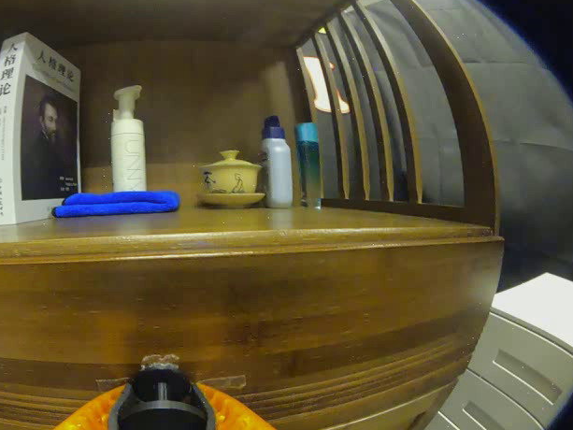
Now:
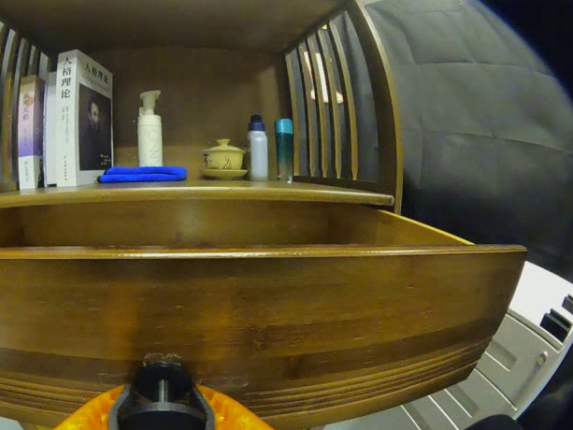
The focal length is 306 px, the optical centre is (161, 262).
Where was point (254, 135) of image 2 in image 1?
[272, 143]
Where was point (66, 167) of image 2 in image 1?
[2, 196]
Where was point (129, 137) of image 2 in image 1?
[101, 153]
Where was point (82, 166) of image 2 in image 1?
[26, 194]
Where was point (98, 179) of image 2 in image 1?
[53, 211]
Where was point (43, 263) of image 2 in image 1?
moved
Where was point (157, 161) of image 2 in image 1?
[138, 183]
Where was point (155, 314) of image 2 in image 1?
moved
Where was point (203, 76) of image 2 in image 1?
[197, 73]
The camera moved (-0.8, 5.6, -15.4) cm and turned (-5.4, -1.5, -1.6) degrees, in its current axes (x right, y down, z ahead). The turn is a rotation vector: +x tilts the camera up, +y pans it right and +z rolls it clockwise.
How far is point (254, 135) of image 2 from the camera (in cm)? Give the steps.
Match in image 1: (272, 143)
Lens distortion: too large to triangulate
Depth by eye ≈ 47.2 cm
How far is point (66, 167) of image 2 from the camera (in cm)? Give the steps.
Match in image 1: (2, 196)
Lens distortion: too large to triangulate
Depth by eye ≈ 42.1 cm
